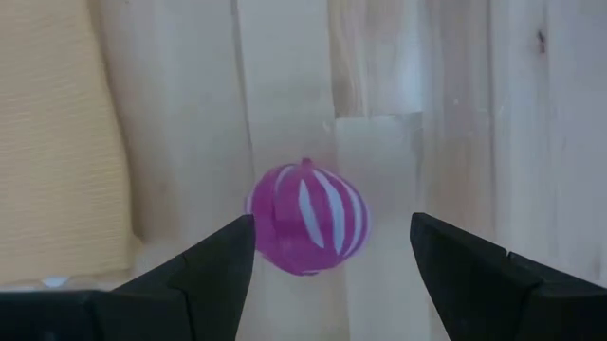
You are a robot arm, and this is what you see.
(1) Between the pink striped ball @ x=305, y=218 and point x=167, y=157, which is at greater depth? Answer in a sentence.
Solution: Between the pink striped ball @ x=305, y=218 and point x=167, y=157, the greater distance from the camera belongs to point x=167, y=157.
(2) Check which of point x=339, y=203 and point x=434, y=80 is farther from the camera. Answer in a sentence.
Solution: Given point x=339, y=203 and point x=434, y=80, the farther one from the lens is point x=434, y=80.
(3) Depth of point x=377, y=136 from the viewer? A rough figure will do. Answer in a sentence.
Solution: The distance between the camera and point x=377, y=136 comes out to 16cm.
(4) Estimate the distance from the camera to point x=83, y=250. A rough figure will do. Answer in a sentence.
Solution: From where the picture was taken, point x=83, y=250 is about 15cm away.
